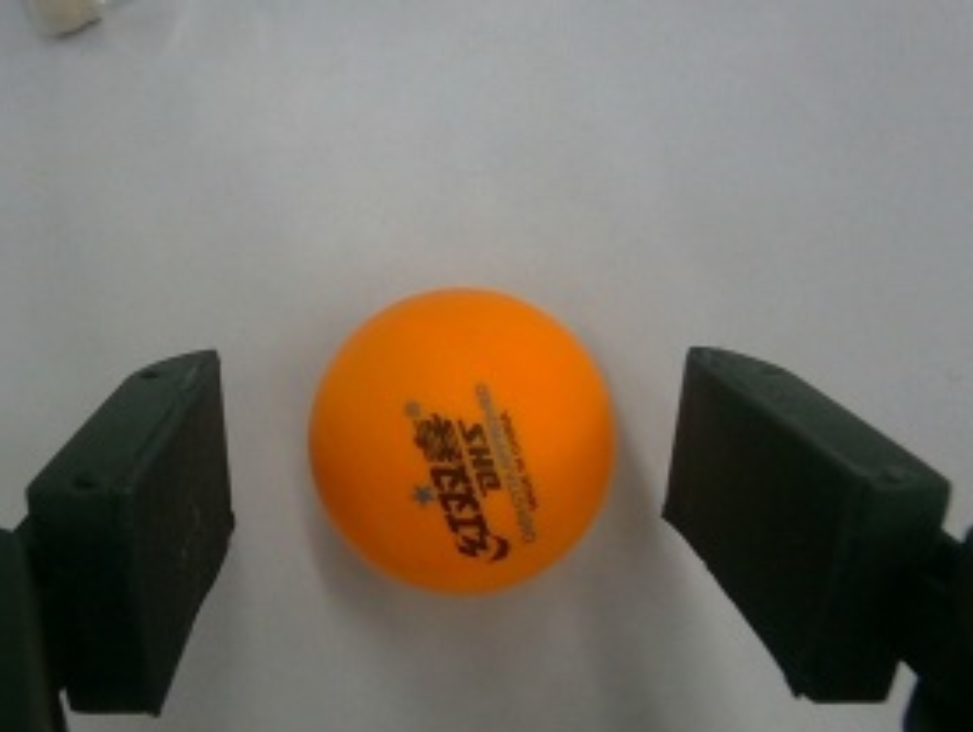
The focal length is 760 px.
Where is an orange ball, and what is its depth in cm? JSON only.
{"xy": [463, 429], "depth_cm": 8.3}
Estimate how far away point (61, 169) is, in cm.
13.0
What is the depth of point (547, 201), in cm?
12.8
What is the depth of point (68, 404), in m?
0.124
